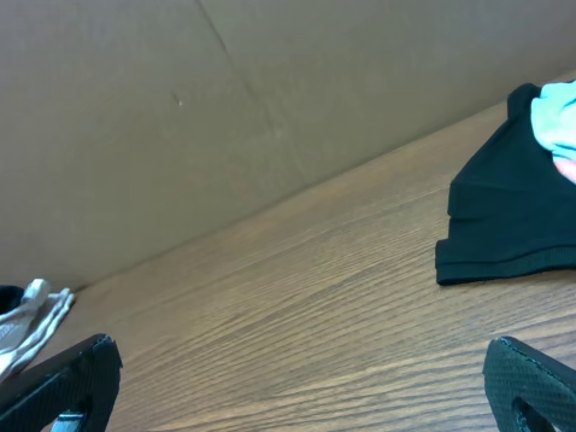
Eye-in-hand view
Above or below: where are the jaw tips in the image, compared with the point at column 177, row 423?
above
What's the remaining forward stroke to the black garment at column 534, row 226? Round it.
22 centimeters
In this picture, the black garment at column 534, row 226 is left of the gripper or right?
right
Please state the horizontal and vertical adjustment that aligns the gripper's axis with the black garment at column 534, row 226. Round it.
19 centimeters to the right, then 7 centimeters down
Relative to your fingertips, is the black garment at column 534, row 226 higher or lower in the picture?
higher
